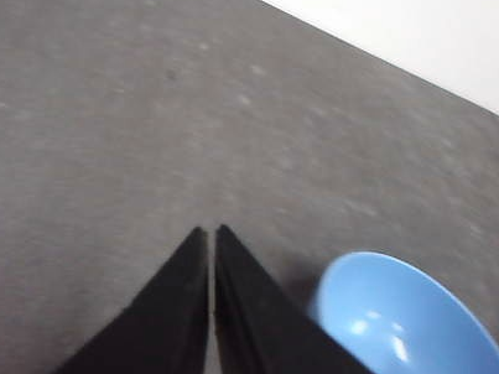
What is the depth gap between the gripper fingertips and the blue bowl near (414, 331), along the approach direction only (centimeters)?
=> approx. 18.4 centimeters
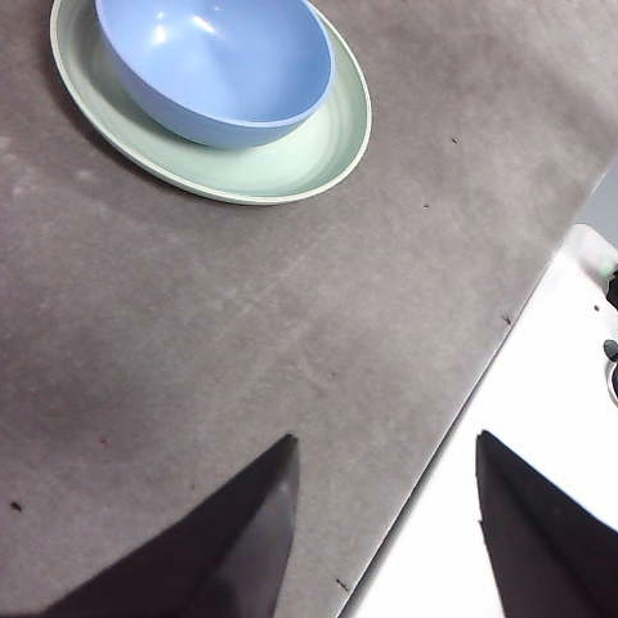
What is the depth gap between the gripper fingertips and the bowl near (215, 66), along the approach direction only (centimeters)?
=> approx. 32.3 centimeters
